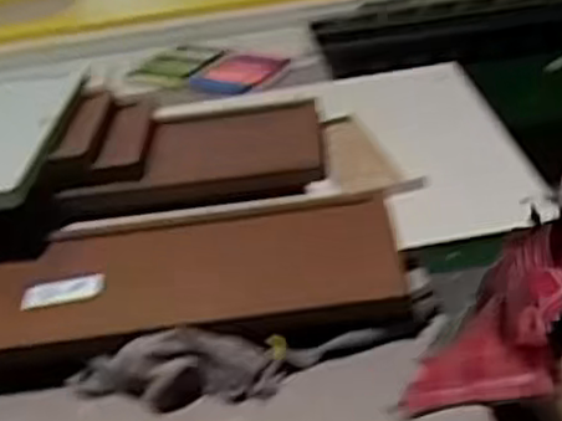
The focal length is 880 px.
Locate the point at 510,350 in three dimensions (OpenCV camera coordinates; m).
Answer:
(0.153, 0.094, 0.573)

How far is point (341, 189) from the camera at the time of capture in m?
1.095

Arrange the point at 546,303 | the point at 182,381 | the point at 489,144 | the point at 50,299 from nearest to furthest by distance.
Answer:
the point at 546,303, the point at 182,381, the point at 50,299, the point at 489,144

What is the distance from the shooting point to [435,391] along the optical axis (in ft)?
1.814

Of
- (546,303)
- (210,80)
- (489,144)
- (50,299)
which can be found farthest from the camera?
(210,80)

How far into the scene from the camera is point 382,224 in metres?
1.048

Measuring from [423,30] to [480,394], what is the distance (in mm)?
2203

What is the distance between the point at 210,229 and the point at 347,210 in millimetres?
164

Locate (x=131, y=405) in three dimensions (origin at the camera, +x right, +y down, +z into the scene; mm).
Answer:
(-147, 194, 889)

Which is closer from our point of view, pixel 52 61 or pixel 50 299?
pixel 50 299

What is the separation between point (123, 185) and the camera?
1.099 m

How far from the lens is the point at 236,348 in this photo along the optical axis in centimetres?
89.3

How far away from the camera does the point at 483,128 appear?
49.04 inches

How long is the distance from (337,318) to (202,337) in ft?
0.454

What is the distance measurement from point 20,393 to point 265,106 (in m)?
0.536

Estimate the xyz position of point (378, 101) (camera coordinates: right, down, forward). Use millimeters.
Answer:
(146, -163, 1309)

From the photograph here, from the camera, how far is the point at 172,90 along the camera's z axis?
1.494 m

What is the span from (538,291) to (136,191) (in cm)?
65.1

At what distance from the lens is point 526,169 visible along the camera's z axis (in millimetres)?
1136

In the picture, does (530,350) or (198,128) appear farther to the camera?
(198,128)

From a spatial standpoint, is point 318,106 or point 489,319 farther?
point 318,106

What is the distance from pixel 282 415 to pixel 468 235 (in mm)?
310

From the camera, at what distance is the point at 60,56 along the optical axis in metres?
1.539
